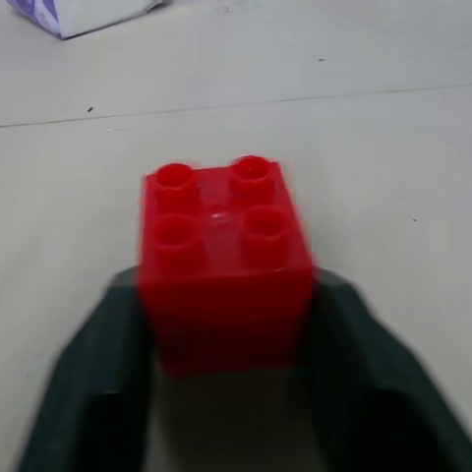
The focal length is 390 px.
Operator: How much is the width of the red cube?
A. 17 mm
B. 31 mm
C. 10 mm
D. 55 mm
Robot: B.
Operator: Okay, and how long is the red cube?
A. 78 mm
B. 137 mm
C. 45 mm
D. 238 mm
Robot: C.
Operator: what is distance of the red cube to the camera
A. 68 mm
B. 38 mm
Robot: A.
